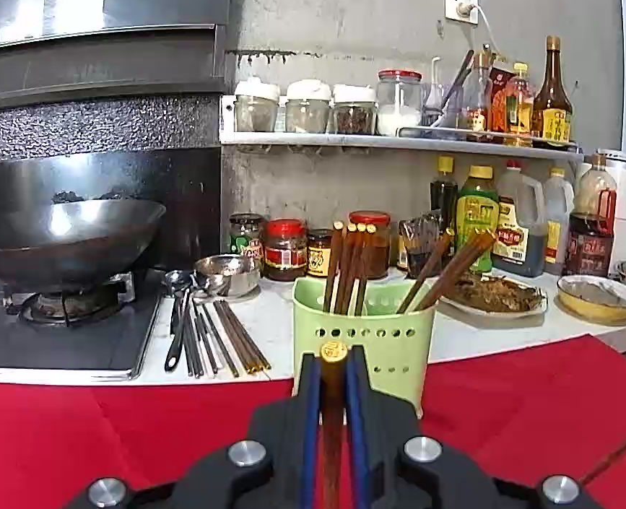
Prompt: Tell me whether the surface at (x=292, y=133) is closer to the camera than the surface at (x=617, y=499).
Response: no

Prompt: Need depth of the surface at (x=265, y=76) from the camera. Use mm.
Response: about 842 mm

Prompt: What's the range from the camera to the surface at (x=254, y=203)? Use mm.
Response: about 908 mm

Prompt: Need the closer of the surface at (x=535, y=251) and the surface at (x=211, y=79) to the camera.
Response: the surface at (x=211, y=79)

